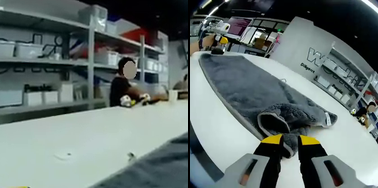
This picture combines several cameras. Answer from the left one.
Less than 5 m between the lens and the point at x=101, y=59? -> Yes.
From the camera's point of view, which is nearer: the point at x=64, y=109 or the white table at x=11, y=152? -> The white table at x=11, y=152.
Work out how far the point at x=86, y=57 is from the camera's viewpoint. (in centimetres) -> Approximately 339.3 cm.
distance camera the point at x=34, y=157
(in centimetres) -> Approximately 46.0 cm.
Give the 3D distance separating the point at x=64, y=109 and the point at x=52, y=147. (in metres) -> Approximately 2.699 m.
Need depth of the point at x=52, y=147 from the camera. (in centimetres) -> Approximately 54.2 cm.
